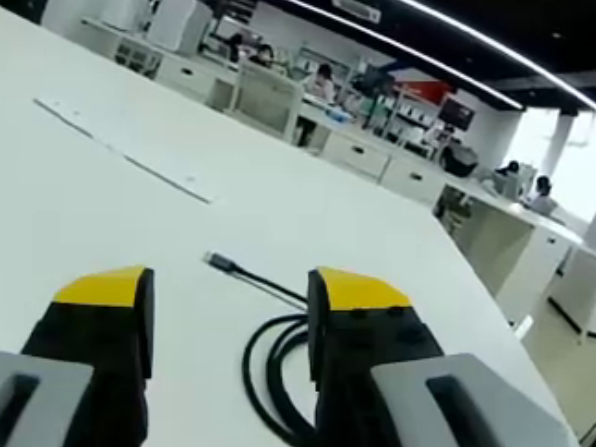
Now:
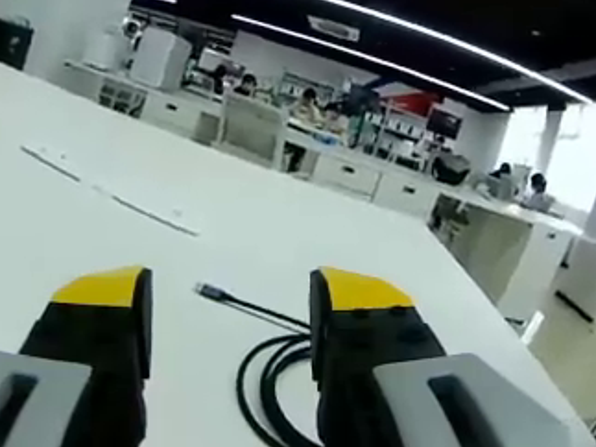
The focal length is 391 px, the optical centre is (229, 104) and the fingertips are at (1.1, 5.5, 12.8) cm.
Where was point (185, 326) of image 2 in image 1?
[192, 299]
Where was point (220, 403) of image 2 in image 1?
[225, 384]
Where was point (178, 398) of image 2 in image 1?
[185, 378]
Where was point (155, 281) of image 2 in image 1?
[159, 274]
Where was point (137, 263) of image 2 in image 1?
[140, 256]
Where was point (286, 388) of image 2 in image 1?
[292, 370]
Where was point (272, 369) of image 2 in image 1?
[279, 350]
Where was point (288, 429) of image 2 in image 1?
[293, 413]
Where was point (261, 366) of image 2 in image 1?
[267, 346]
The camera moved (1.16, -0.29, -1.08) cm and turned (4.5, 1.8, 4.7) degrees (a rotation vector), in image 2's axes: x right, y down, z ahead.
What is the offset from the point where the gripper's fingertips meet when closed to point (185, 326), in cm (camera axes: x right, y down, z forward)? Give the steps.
Same point in image 1: (192, 299)
Lens distortion: too large to triangulate
Estimated depth ≈ 26.5 cm
Right of the camera ≈ -3.4 cm
Down from the camera ≈ 17.1 cm
From the fingertips = (right, down, depth) - fingertips = (-3.4, 17.1, 26.5) - (1.1, 5.5, 12.8) = (-4.5, 11.6, 13.7) cm
Would the fingertips close on that exact spot? no
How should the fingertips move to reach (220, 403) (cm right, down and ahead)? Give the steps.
Same point in image 1: (225, 384)
Lens distortion: too large to triangulate
Estimated depth ≈ 18.7 cm
Right of the camera ≈ -0.6 cm
Down from the camera ≈ 18.3 cm
From the fingertips = (right, down, depth) - fingertips = (-0.6, 18.3, 18.7) - (1.1, 5.5, 12.8) = (-1.7, 12.8, 5.9) cm
Would the fingertips close on that exact spot? no
